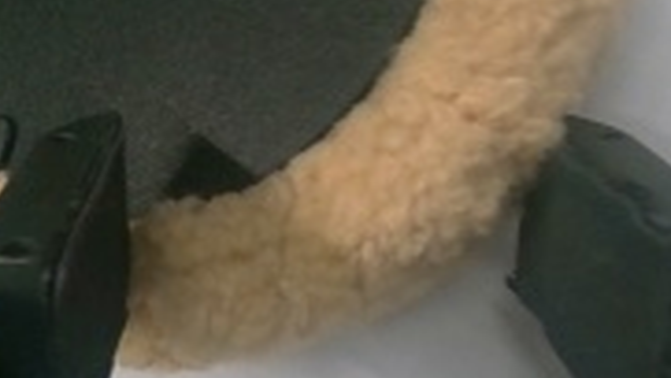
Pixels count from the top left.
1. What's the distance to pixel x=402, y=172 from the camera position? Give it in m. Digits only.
0.092
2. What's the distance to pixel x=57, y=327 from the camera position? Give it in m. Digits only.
0.068
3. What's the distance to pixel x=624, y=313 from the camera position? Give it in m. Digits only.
0.078
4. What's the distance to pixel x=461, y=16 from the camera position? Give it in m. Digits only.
0.092
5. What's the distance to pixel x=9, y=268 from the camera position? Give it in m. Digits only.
0.066
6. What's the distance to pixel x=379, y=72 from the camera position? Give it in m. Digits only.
0.100
